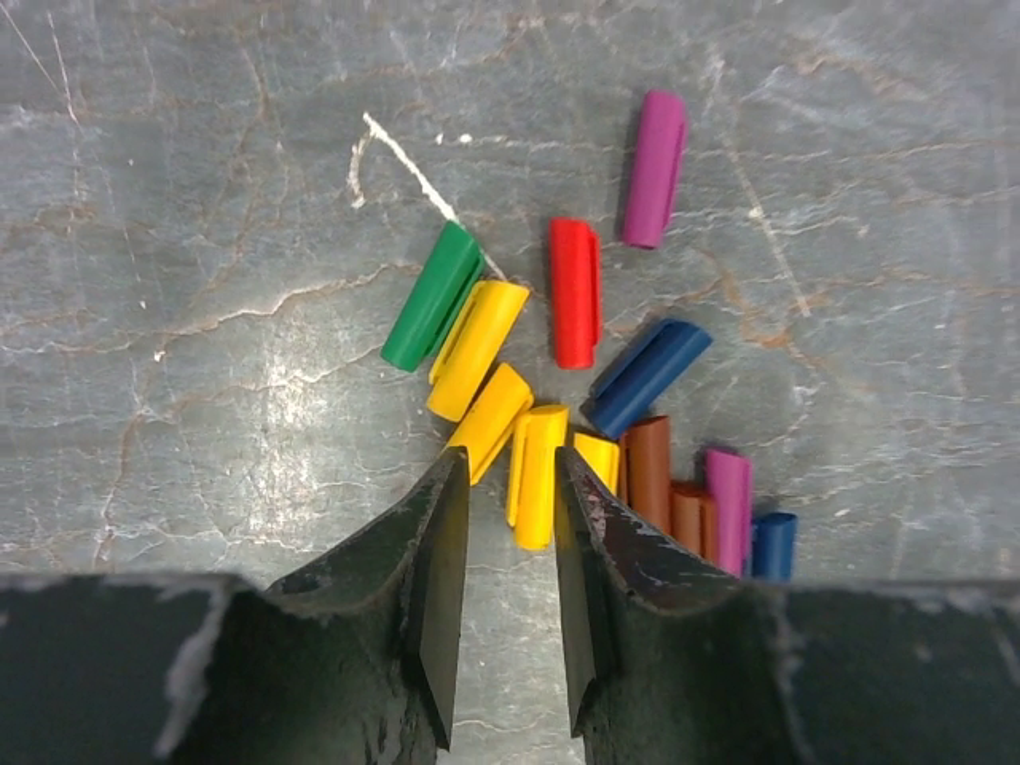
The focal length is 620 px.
<question>I'd like to know the width of the purple cap seen at (663,115).</question>
<answer>1.4 centimetres</answer>
<question>The purple cap seen at (663,115) — real length?</question>
<answer>4.2 centimetres</answer>
<question>Would you mind estimating how wide the green cap seen at (455,263) is?</question>
<answer>1.4 centimetres</answer>
<question>How big is the dark blue cap seen at (666,349) along its longest side?</question>
<answer>4.0 centimetres</answer>
<question>Do you know how wide the dark blue cap seen at (666,349) is?</question>
<answer>1.6 centimetres</answer>
<question>What's the physical length of the red cap seen at (571,238)?</question>
<answer>4.1 centimetres</answer>
